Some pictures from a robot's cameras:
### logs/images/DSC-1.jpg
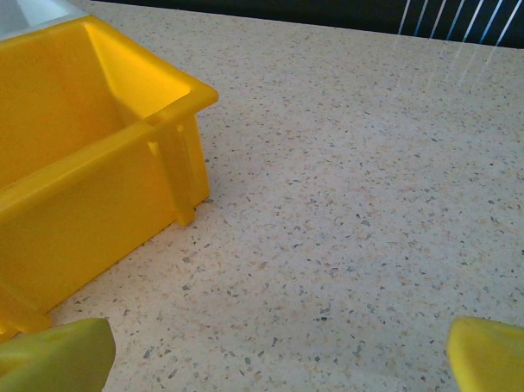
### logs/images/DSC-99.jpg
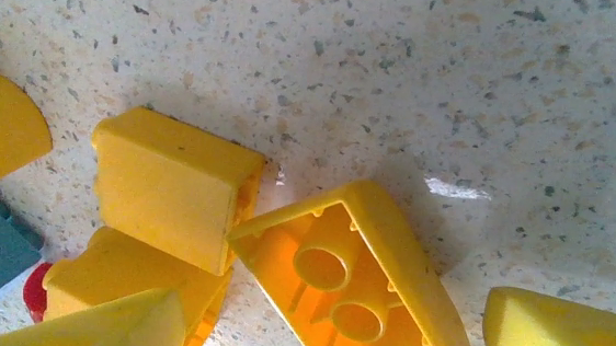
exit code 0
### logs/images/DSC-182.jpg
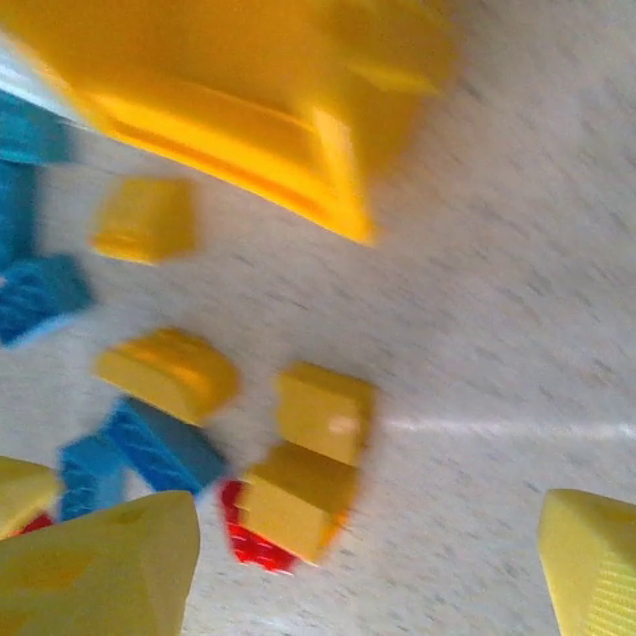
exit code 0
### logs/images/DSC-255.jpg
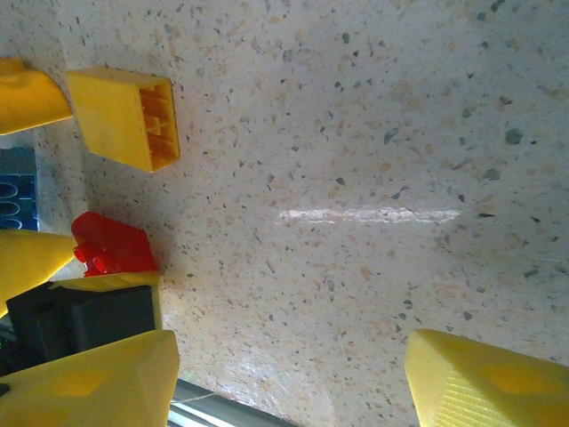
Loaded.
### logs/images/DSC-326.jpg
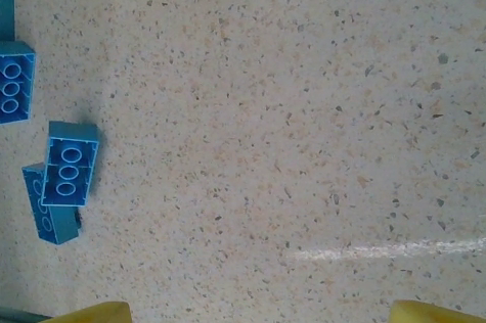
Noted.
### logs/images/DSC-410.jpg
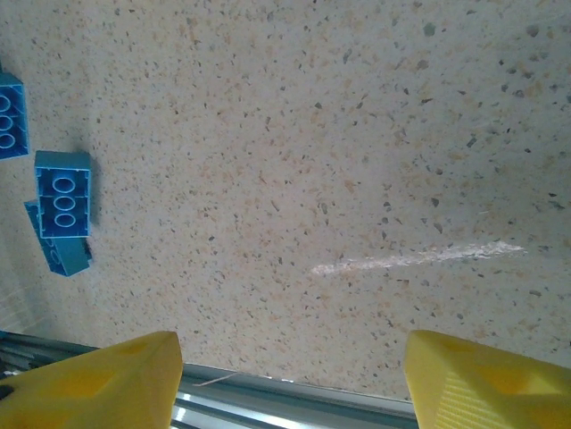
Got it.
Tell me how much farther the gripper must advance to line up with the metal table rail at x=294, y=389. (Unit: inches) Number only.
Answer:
3
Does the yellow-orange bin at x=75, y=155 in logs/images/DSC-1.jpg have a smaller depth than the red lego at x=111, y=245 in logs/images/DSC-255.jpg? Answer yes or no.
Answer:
Yes
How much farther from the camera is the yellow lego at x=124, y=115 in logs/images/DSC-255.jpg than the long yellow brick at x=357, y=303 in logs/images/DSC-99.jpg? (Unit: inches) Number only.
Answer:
1
